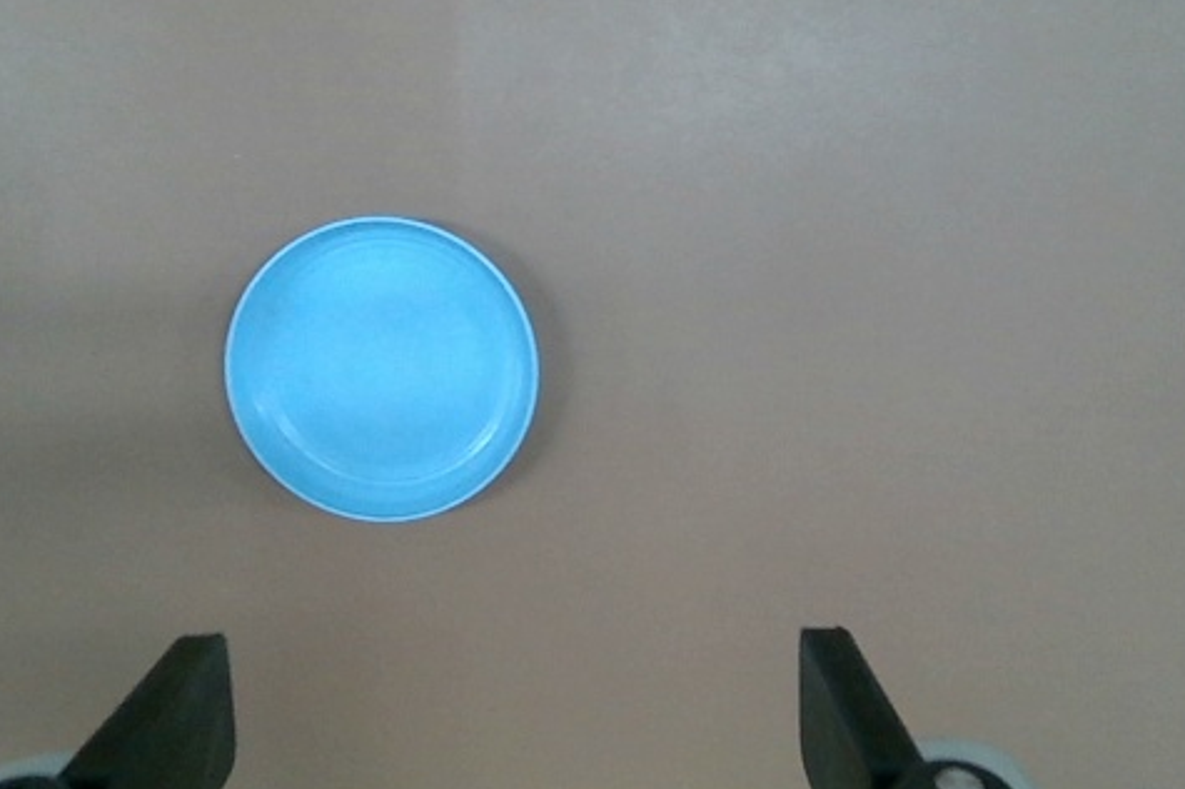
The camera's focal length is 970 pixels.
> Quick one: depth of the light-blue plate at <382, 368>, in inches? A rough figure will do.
About 25 in.
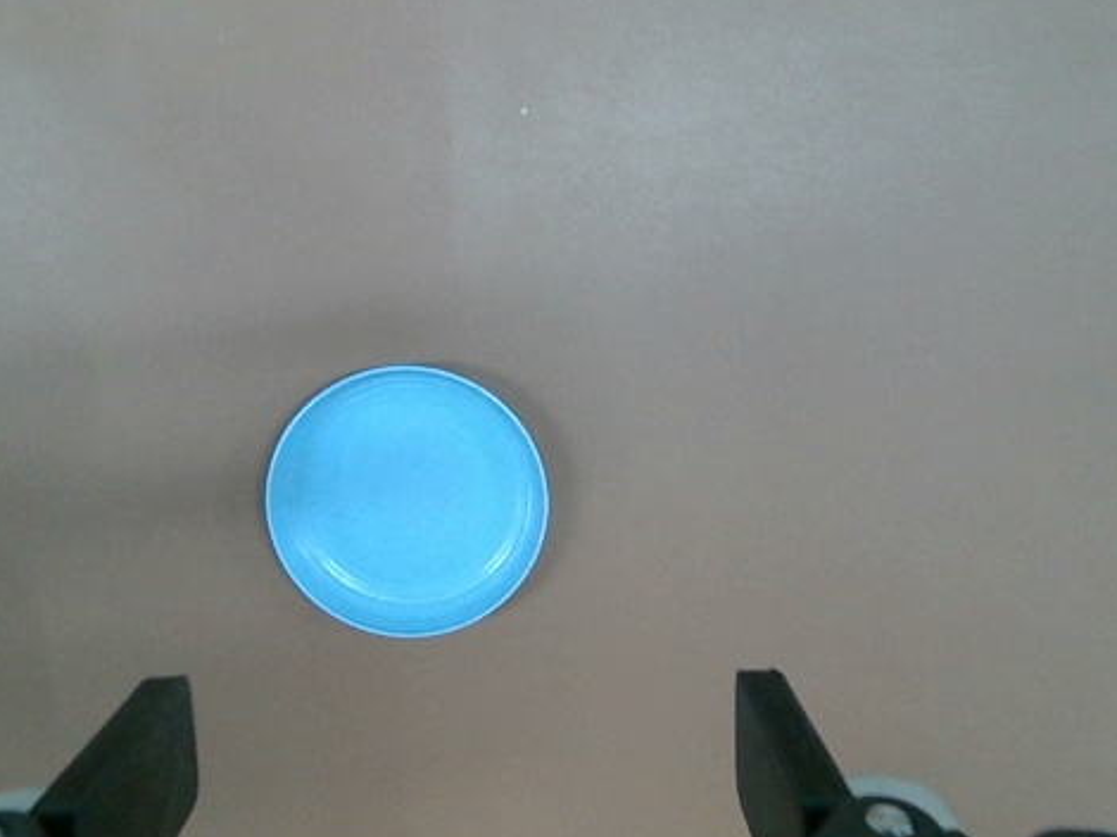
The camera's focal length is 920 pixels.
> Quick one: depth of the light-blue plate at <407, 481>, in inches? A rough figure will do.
About 26 in.
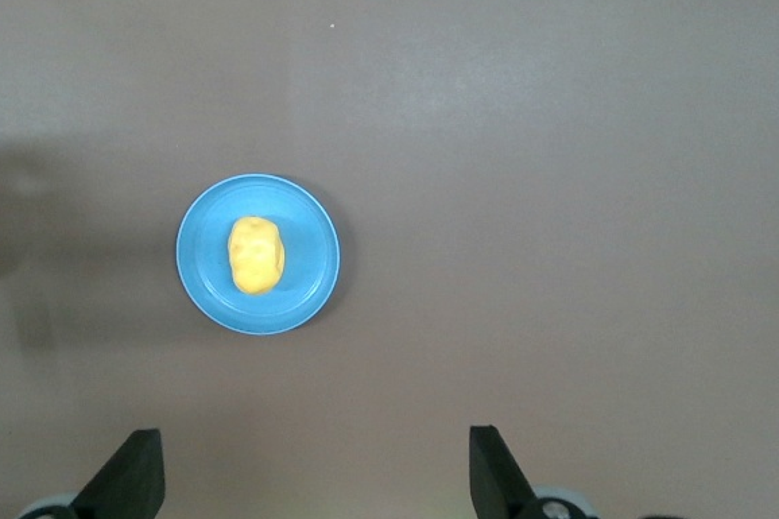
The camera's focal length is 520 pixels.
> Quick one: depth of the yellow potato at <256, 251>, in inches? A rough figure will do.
About 23 in.
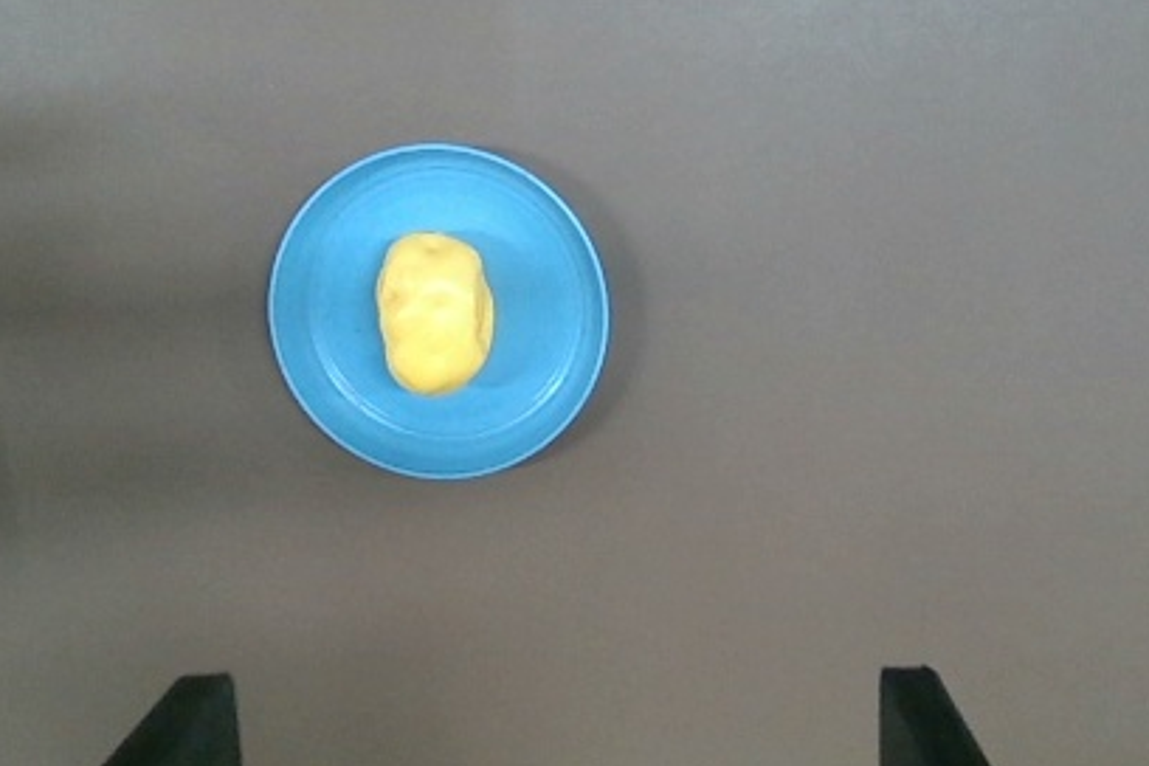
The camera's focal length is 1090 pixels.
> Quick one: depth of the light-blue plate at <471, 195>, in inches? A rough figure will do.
About 25 in.
